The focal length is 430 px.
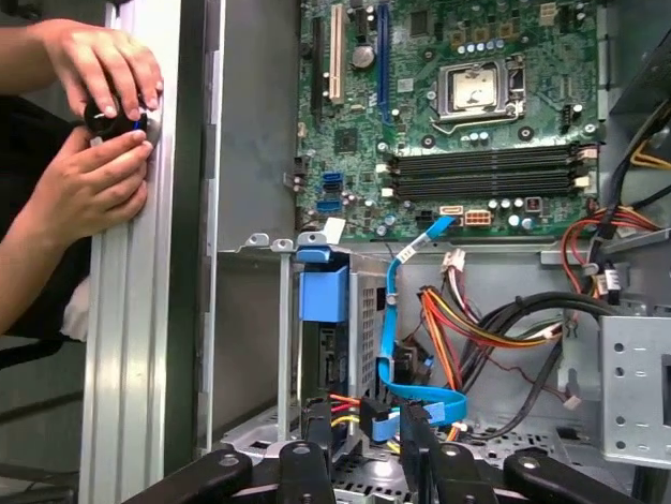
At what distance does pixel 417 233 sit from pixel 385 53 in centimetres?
16.0

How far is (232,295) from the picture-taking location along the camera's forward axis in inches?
11.80

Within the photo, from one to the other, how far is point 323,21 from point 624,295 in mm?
338

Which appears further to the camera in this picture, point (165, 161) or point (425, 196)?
point (165, 161)

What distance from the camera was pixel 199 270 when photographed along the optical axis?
0.24 meters

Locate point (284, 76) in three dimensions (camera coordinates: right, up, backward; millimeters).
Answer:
(-47, 160, -388)

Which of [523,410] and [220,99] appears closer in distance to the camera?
[220,99]

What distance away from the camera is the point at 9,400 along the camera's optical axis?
1.52 metres

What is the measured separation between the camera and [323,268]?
0.779ft

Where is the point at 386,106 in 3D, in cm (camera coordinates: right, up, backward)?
(4.5, 12.7, -37.3)

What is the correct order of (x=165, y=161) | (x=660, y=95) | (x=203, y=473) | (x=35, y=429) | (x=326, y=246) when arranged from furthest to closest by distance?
1. (x=35, y=429)
2. (x=165, y=161)
3. (x=660, y=95)
4. (x=326, y=246)
5. (x=203, y=473)

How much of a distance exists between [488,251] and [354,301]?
6.37 inches

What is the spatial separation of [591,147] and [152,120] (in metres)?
0.43

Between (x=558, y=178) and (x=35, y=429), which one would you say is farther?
(x=35, y=429)

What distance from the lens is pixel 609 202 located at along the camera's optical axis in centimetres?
28.6

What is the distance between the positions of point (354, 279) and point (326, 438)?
116 mm

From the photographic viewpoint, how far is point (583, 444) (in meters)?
0.30

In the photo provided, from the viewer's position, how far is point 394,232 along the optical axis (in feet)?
1.20

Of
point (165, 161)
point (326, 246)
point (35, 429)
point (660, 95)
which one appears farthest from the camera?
point (35, 429)

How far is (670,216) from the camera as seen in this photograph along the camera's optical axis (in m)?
0.31

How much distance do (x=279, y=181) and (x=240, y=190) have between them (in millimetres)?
62

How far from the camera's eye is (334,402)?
0.22 metres

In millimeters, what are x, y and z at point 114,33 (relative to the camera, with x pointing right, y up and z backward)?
(-233, 230, -444)
